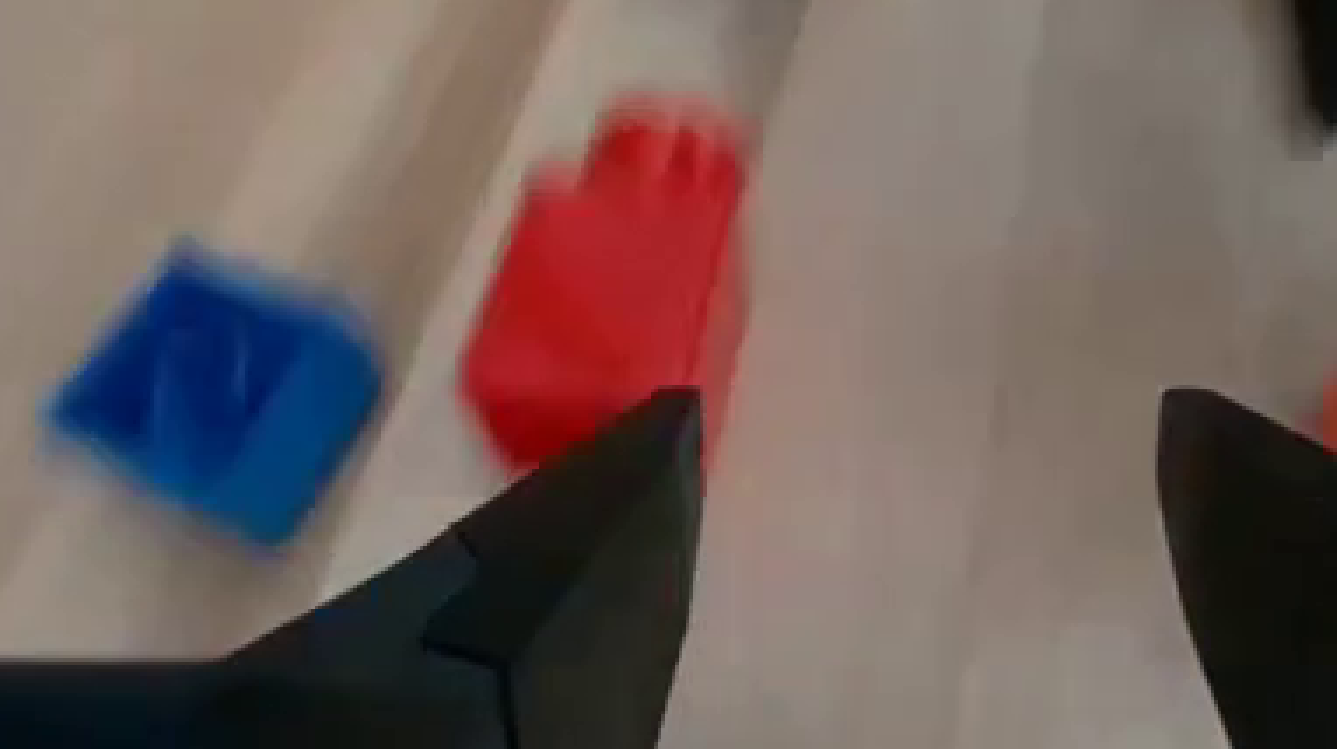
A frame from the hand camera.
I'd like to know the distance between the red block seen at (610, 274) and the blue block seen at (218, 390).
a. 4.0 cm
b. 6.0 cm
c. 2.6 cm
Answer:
b
